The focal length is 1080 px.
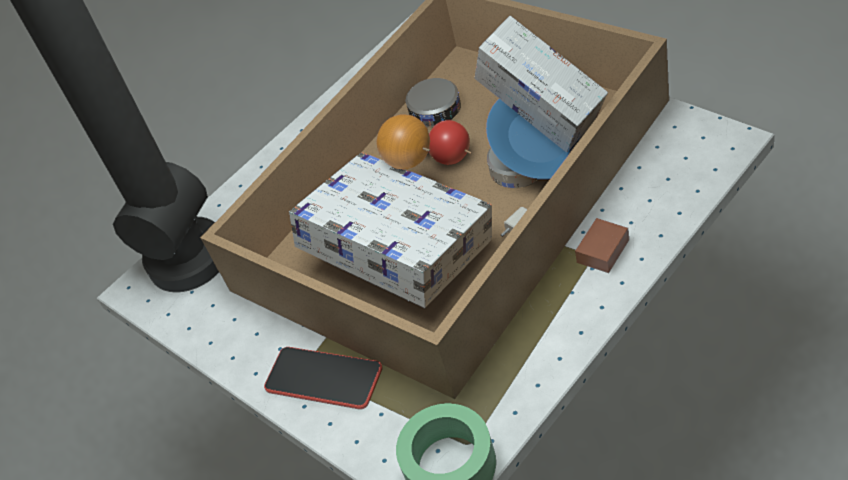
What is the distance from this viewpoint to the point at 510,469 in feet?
4.268

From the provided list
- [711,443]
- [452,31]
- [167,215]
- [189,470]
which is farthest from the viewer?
[189,470]

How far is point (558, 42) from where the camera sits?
1.670 m

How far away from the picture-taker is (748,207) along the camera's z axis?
2306 millimetres

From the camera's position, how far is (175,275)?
1.559 meters

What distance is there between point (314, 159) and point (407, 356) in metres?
0.394

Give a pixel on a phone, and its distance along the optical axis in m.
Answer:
[323,377], 1.419 m

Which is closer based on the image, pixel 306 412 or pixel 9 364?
pixel 306 412

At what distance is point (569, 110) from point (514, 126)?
0.129 m

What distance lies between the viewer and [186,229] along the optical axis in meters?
1.524

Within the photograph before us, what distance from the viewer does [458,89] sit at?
175.0 cm

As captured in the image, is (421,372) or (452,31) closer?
(421,372)

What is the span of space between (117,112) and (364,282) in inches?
16.07

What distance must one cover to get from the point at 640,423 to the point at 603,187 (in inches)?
25.83

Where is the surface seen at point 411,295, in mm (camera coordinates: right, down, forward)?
(-16, 72, 1399)

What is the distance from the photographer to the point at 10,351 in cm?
246.5

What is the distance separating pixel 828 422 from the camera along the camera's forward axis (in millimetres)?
1944

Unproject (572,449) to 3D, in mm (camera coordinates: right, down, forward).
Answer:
(278, 392, 2013)
